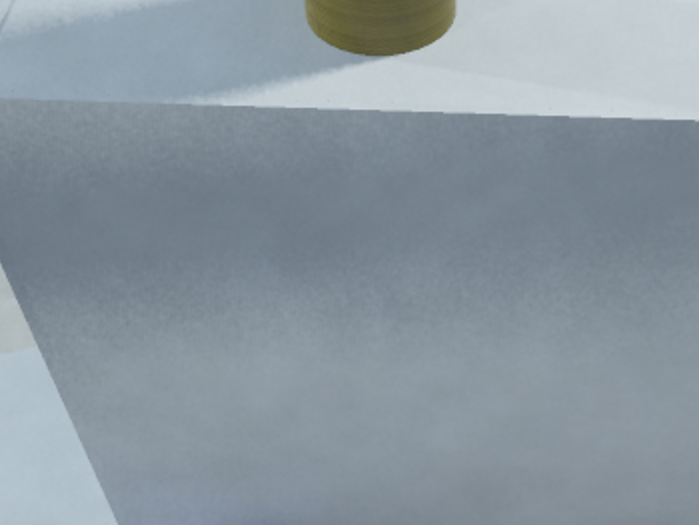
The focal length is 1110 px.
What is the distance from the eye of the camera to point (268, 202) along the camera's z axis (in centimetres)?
44.5

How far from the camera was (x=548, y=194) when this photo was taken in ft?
1.399

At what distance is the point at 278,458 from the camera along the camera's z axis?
1.950 feet

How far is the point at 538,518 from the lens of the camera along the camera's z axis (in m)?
0.622

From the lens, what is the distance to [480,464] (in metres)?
0.583

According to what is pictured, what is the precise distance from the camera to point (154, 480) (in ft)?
2.043

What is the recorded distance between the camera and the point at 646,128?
1.299 feet
